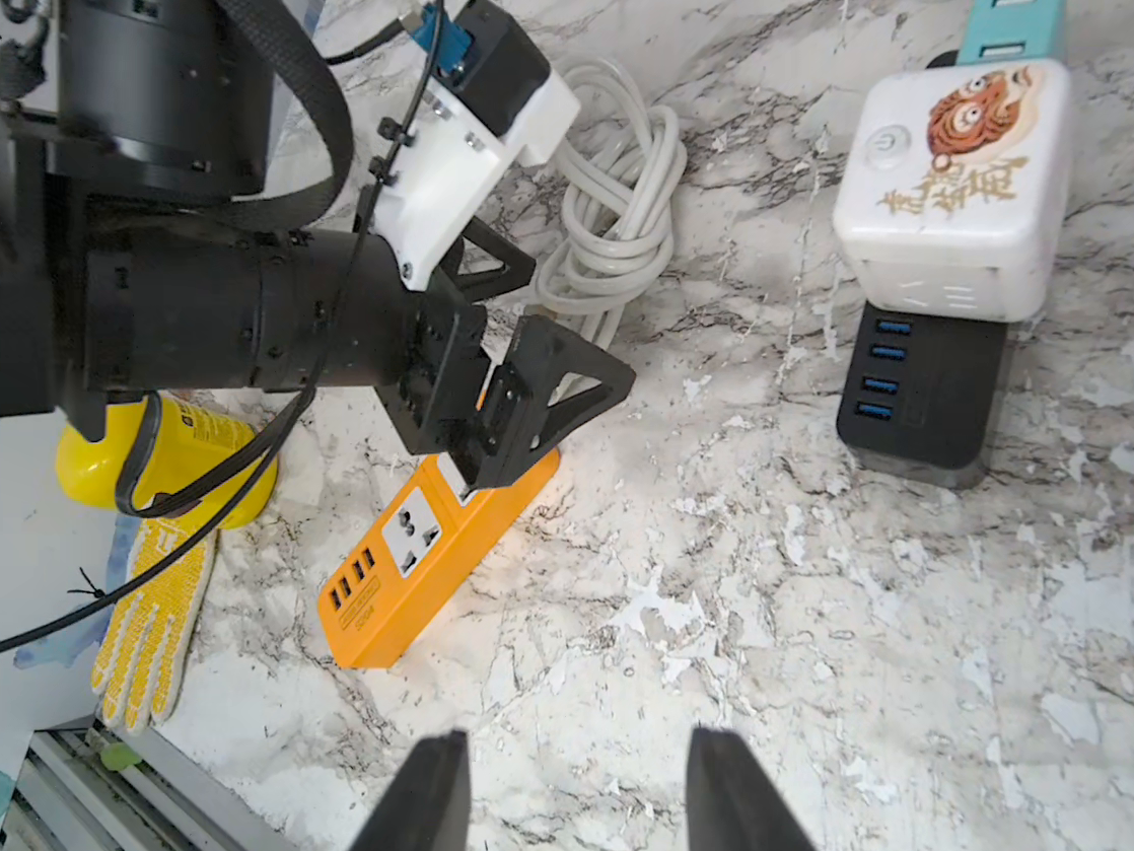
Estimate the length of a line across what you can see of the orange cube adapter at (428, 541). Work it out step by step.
Physical size ≈ 5.6 cm
Edges: (388, 508), (468, 575)
Size in the image = √((468 - 388)² + (575 - 508)²) = 104 px
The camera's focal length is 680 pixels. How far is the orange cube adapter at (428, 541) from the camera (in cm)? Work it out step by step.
Distance = focal length · physical size / size in the image = 680 · 5.6 / 104 = 36.6 cm
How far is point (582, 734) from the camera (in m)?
0.31
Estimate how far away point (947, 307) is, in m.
0.24
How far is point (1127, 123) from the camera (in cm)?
26.4
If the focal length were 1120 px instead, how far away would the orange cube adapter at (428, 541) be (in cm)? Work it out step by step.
Distance = focal length · physical size / size in the image = 1120 · 5.6 / 104 = 60.3 cm
